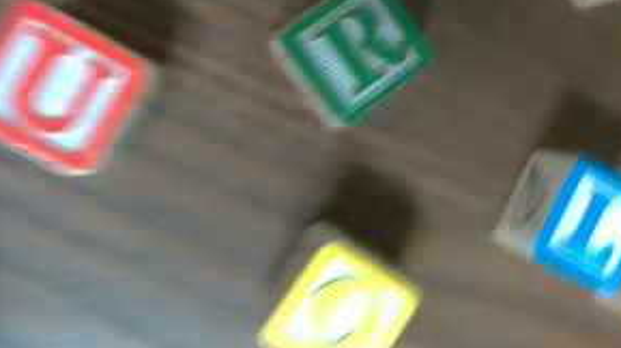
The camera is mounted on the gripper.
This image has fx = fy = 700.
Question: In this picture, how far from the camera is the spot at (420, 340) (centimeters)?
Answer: 21.2 cm

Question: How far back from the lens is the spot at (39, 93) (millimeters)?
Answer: 166 mm

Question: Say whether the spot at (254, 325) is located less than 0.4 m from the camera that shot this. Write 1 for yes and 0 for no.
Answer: 1

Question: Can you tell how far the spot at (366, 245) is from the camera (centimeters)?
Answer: 20.8 cm

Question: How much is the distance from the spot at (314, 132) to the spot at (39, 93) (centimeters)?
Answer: 7.1 cm

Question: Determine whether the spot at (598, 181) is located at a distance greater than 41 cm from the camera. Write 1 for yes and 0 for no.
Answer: 0

